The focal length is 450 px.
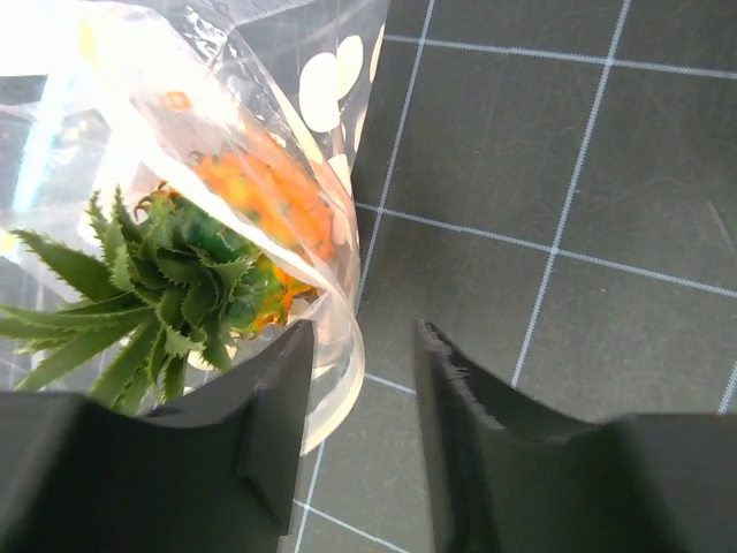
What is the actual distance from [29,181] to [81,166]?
0.048 m

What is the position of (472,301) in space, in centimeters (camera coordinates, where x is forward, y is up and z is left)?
(27.6, -1.6, -6.3)

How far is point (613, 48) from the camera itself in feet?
0.805

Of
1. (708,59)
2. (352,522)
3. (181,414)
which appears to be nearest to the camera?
(181,414)

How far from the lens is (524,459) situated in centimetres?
5.3

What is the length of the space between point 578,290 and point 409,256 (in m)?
0.101

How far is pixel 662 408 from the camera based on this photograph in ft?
0.806

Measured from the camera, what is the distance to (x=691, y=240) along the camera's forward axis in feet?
0.780

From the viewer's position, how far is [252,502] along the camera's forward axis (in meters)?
0.081

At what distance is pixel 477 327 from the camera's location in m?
0.276

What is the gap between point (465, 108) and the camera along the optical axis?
0.272 meters

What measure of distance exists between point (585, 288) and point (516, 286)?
38mm

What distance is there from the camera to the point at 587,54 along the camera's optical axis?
0.819 feet

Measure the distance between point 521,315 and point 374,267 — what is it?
95 millimetres

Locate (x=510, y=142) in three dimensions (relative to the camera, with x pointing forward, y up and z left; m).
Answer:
(0.265, 0.079, -0.083)

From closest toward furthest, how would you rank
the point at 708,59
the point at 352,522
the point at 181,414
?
the point at 181,414
the point at 708,59
the point at 352,522

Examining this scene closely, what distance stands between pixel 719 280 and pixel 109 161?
1.386 ft

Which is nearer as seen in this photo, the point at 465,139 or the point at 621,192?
the point at 621,192

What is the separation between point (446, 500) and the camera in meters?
0.091

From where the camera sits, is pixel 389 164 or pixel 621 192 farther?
pixel 389 164

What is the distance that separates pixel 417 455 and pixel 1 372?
0.393m

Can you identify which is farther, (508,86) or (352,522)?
(352,522)

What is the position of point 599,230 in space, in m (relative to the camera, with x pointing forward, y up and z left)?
(0.252, 0.025, -0.129)
